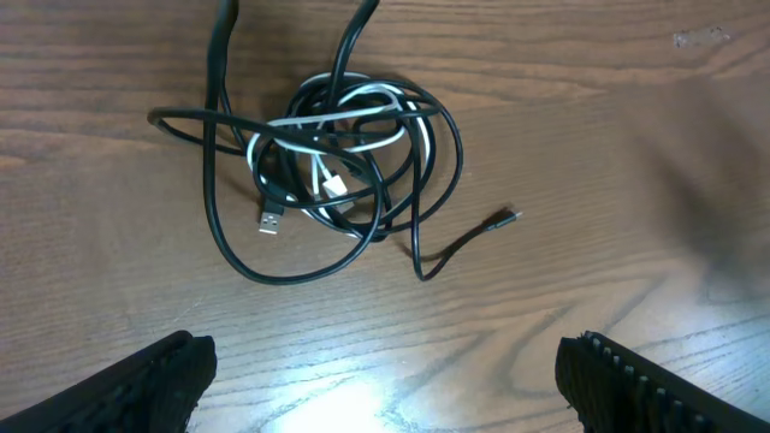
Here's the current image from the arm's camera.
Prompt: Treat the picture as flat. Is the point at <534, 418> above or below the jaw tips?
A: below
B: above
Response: A

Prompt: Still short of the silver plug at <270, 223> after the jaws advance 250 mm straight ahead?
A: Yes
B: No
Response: B

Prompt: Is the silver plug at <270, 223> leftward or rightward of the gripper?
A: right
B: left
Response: B

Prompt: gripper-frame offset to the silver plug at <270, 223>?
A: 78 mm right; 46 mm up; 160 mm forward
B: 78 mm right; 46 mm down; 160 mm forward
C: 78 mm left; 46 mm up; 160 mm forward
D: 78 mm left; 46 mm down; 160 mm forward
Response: D

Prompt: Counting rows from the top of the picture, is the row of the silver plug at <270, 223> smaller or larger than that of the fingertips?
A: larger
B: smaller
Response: B

